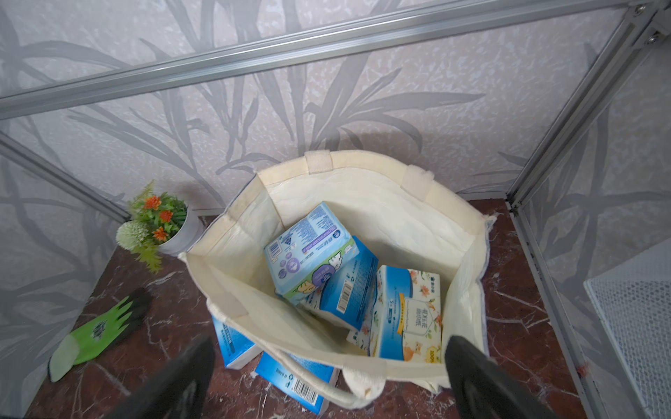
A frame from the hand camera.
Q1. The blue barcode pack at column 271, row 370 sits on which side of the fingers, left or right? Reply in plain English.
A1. In this image, the blue barcode pack at column 271, row 370 sits on the gripper's left.

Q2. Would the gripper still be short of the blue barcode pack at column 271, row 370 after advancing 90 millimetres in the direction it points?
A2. Yes

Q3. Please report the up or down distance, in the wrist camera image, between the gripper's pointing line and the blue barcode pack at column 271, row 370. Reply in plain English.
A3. In the tool frame, the up-or-down offset from the tool line to the blue barcode pack at column 271, row 370 is 333 millimetres down.

